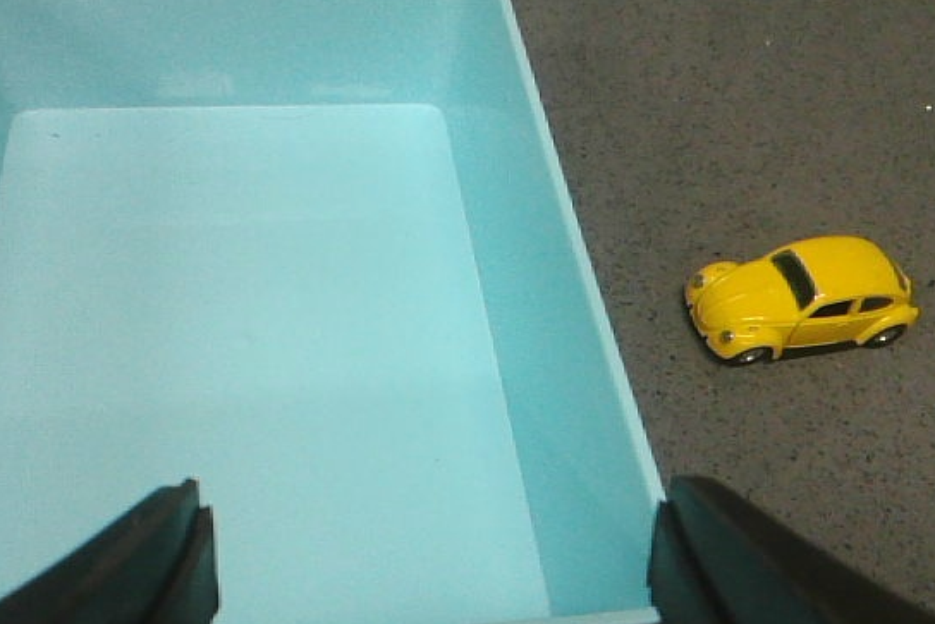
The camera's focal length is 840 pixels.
object length the yellow beetle - 9.6 centimeters
depth to the yellow beetle - 35.6 centimeters
the yellow beetle measured width - 4.5 centimeters
